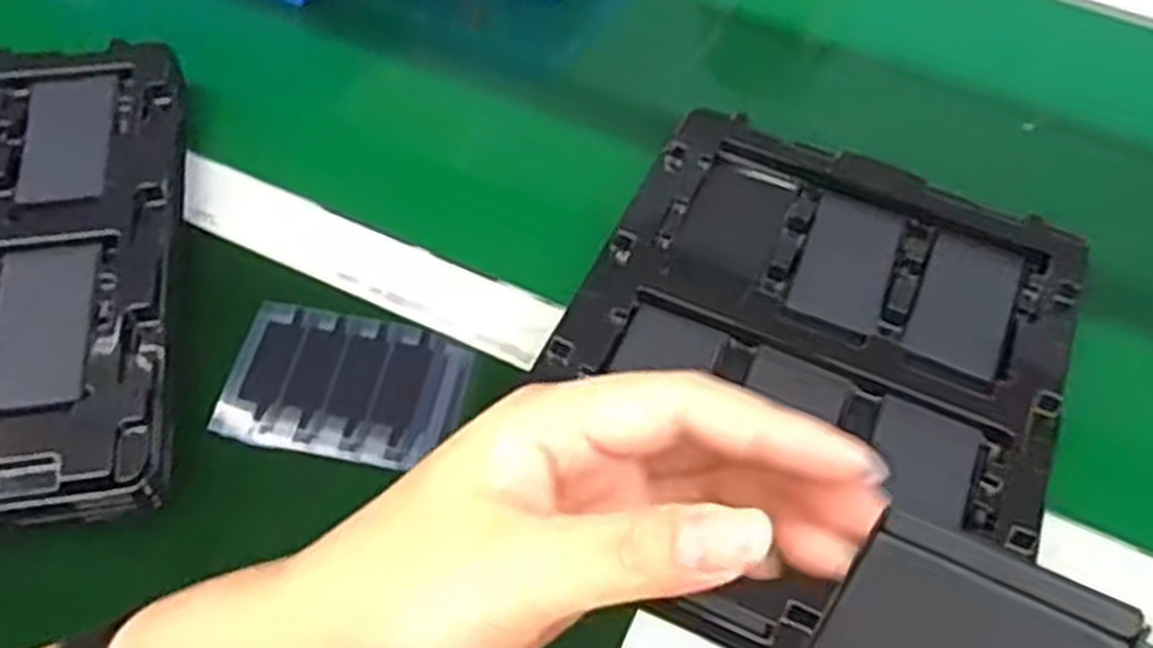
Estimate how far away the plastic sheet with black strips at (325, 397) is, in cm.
45.9
